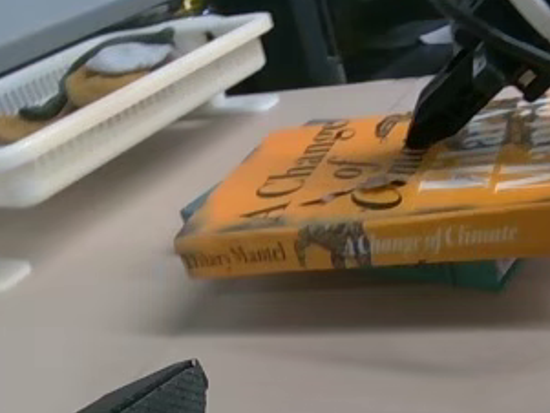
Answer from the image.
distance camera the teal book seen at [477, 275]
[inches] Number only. 14.3
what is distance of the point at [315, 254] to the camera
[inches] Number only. 14.1
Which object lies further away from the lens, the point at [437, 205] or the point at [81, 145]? point at [81, 145]
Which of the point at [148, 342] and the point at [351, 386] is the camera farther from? point at [148, 342]
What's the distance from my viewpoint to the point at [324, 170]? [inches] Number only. 16.7
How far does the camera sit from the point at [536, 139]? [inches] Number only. 14.7
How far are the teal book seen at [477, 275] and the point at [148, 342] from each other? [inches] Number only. 7.2
